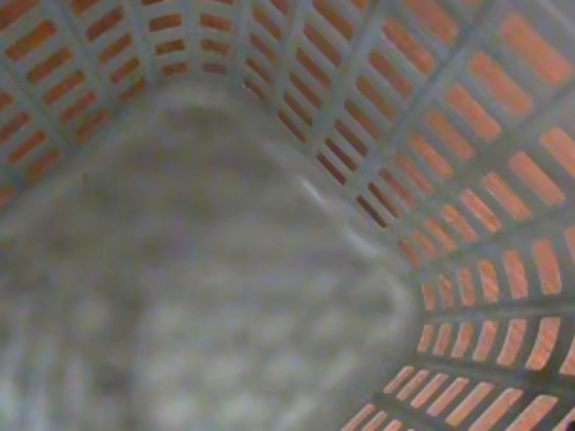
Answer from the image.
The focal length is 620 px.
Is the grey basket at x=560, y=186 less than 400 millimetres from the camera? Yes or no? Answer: Yes.
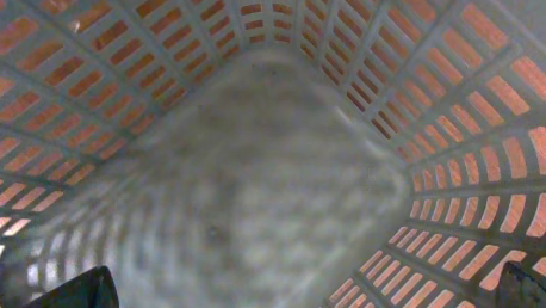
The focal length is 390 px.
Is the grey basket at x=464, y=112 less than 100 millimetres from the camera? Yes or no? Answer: No.
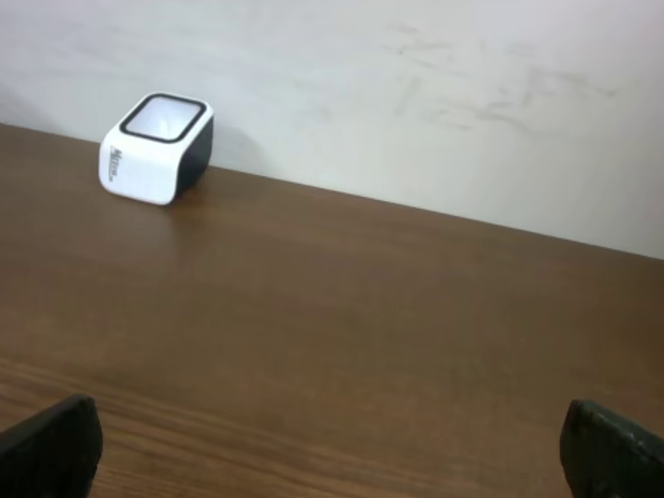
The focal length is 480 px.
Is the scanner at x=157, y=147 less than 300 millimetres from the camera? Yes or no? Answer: No.
